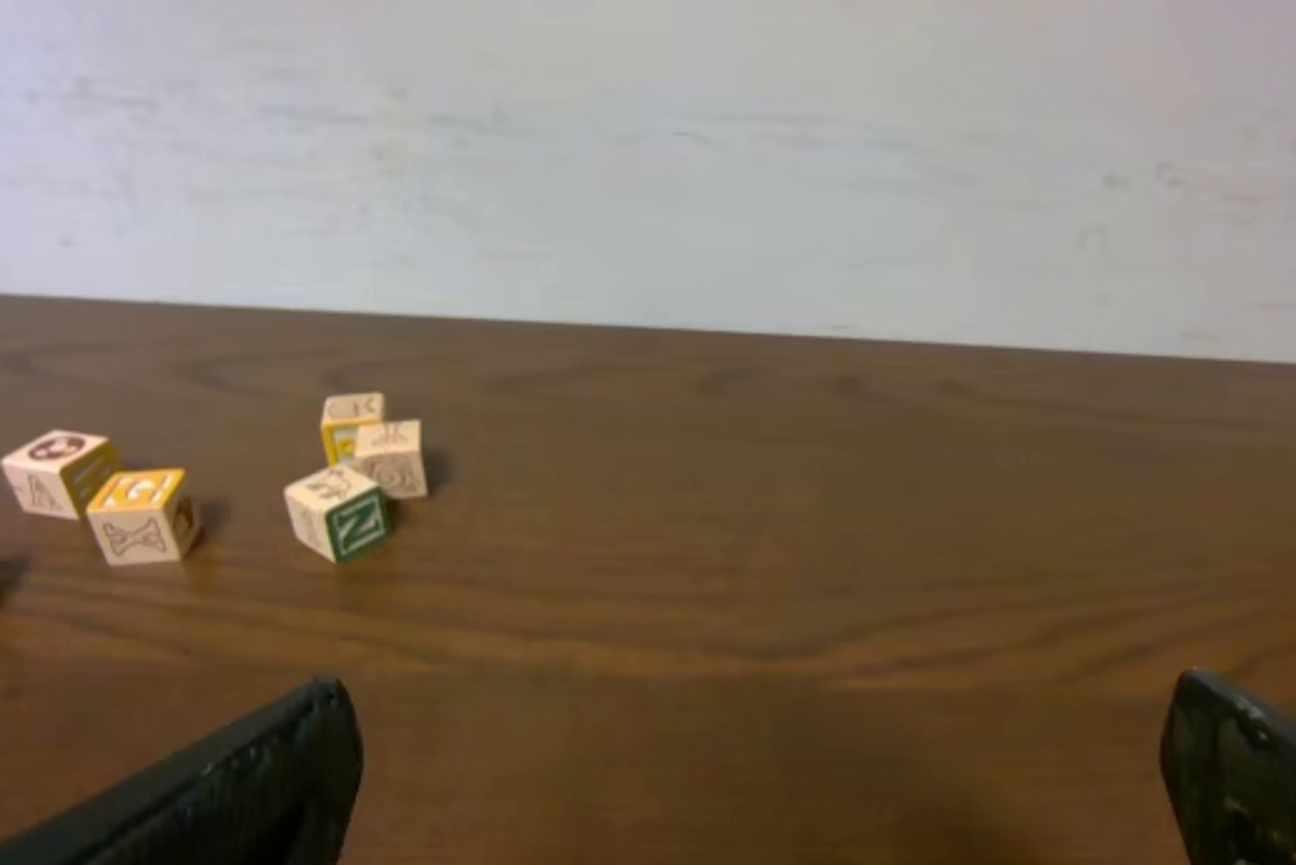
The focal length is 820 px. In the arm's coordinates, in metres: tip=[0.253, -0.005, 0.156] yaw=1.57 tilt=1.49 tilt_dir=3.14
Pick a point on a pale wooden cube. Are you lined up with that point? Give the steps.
Pale wooden cube: pixel (58, 467)
Spot straight below the gripper: below the image
Offset right in the image ≈ -0.304 m
Offset up in the image ≈ 0.243 m
Image right, in the arm's axes = (cos(yaw), sin(yaw)) = (cos(1.57), sin(1.57)) = (0.001, 1.000)
Image up, in the arm's axes = (-sin(yaw), cos(yaw)) = (-1.000, 0.001)
Move = offset right × image right + offset up × image up = -0.304 × (0.001, 1.000) + 0.243 × (-1.000, 0.001) = (-0.243, -0.304) m
New position = tip + move = (0.253, -0.005) + (-0.243, -0.304) = (0.010, -0.309) m
Distance to move = √((-0.243)² + (-0.304)²) = 0.389 m
Lined up (within 0.02 m)? 0.389 ≥ 0.02, so no
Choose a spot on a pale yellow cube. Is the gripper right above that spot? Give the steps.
Pale yellow cube: pixel (354, 412)
Spot straight below the gripper: below the image
Offset right in the image ≈ -0.198 m
Offset up in the image ≈ 0.308 m
Image right, in the arm's axes = (cos(yaw), sin(yaw)) = (cos(1.57), sin(1.57)) = (0.001, 1.000)
Image up, in the arm's axes = (-sin(yaw), cos(yaw)) = (-1.000, 0.001)
Move = offset right × image right + offset up × image up = -0.198 × (0.001, 1.000) + 0.308 × (-1.000, 0.001) = (-0.308, -0.198) m
New position = tip + move = (0.253, -0.005) + (-0.308, -0.198) = (-0.055, -0.203) m
Distance to move = √((-0.308)² + (-0.198)²) = 0.366 m
Lined up (within 0.02 m)? 0.366 ≥ 0.02, so no
